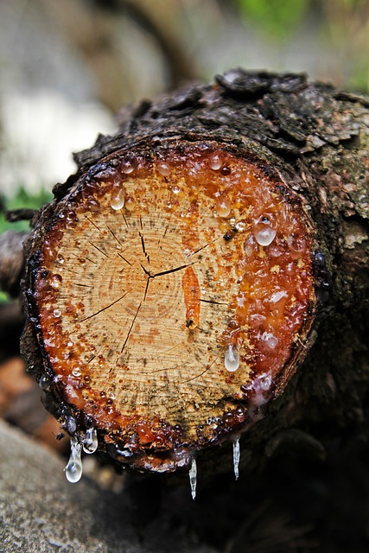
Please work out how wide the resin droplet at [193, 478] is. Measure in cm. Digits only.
0.3

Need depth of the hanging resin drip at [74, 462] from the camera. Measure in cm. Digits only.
28.0

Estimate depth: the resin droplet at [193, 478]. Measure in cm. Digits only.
27.7

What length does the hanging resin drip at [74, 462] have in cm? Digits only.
1.9

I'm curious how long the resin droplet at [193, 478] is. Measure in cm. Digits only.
1.6

